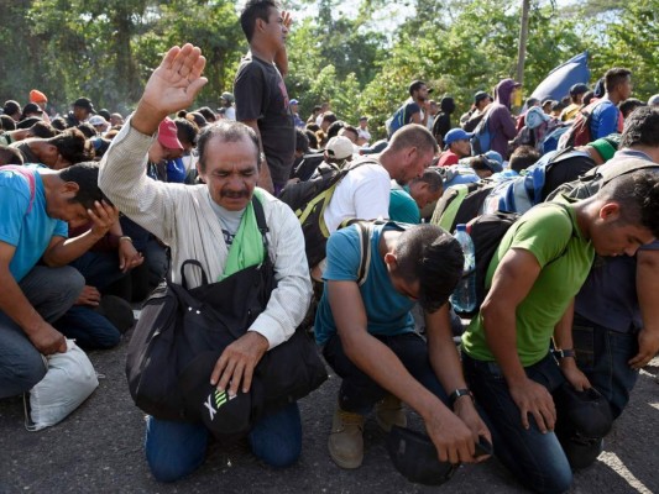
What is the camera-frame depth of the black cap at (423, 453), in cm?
231.4
